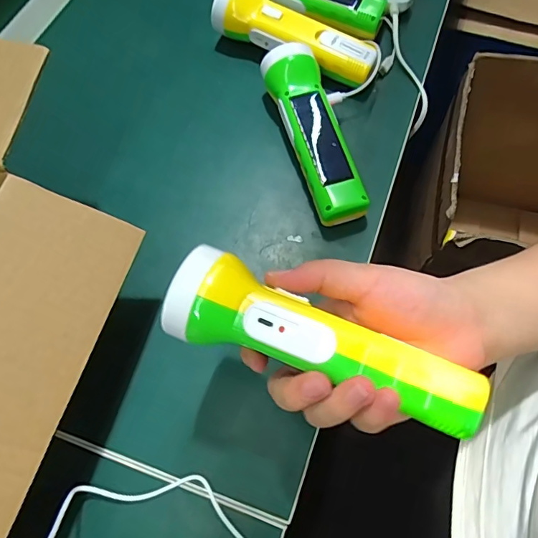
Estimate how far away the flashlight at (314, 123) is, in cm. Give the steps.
Endpoints: (279, 44), (346, 222)
Actual size ≈ 16.8 cm
Apparent size = √((346 − 279)² + (222 − 44)²) = 190 px
Focal length ≈ 470 px
Distance from the camera = focal length × actual size ÷ apparent size = 470 × 16.8 ÷ 190 = 41.6 cm
